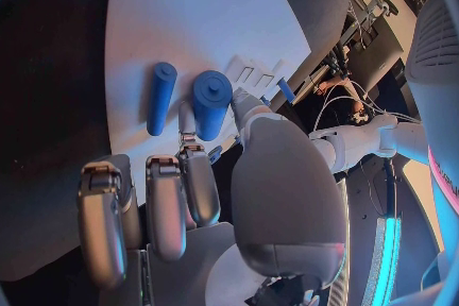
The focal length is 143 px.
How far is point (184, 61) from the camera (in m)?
0.093
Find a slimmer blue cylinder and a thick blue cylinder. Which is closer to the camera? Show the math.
Slimmer blue cylinder: at (160, 96), depth ~ 8.1 cm
Thick blue cylinder: at (210, 103), depth ~ 11.9 cm
Comparison: 8.1 < 11.9
Answer: slimmer blue cylinder
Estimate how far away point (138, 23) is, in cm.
5.3
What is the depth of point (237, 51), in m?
0.123
